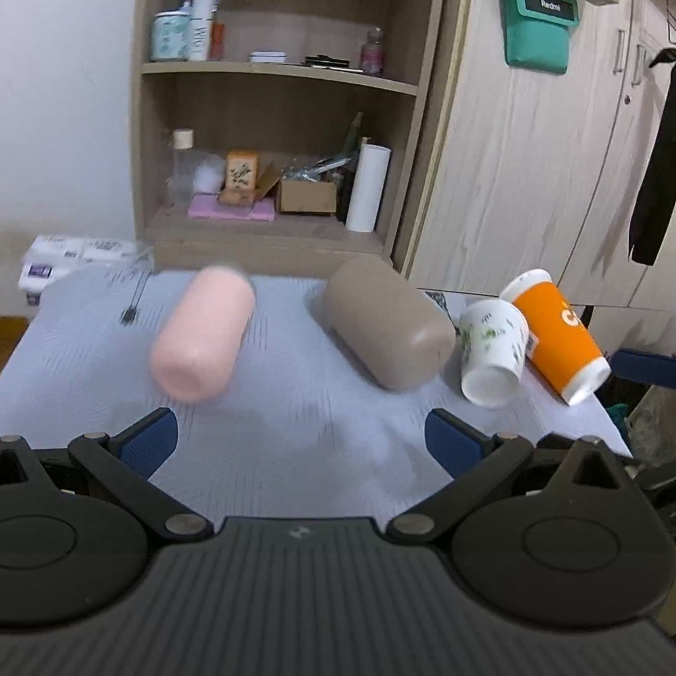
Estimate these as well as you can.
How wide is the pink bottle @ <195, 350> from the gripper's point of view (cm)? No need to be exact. around 5 centimeters
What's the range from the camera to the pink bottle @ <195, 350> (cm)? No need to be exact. around 24 centimeters
